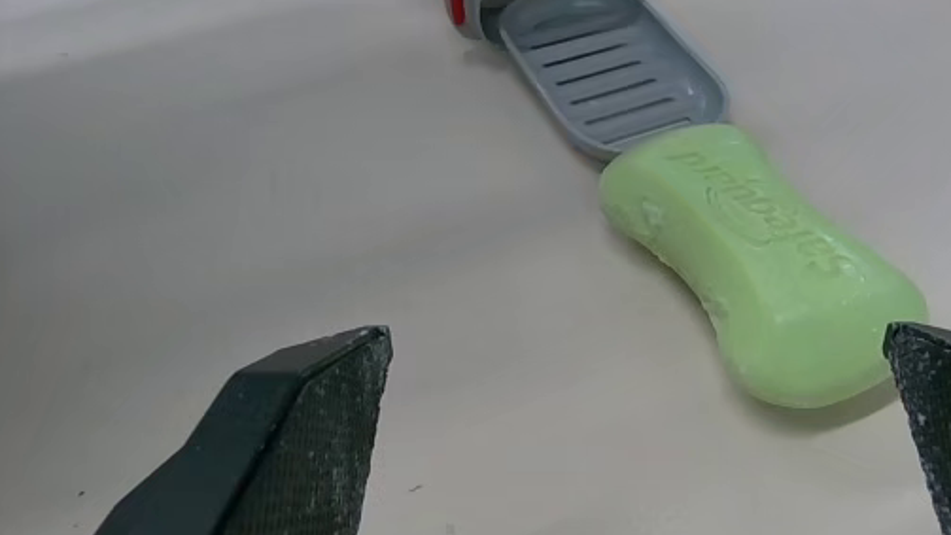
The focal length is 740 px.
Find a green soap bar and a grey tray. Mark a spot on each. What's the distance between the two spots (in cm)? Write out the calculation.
Green soap bar: pixel (800, 299), depth ≈ 16.1 cm
Grey tray: pixel (602, 59), depth ≈ 26.2 cm
Gap across the image ≈ 9.3 cm
Depth gap = 26.2 - 16.1 = 10.1 cm
Total distance = √(gap across the image² + depth gap²) = √(9.3² + 10.1²) = 13.7 cm
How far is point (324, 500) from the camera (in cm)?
7.7
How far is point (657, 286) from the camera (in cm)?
19.5
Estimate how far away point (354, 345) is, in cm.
9.2
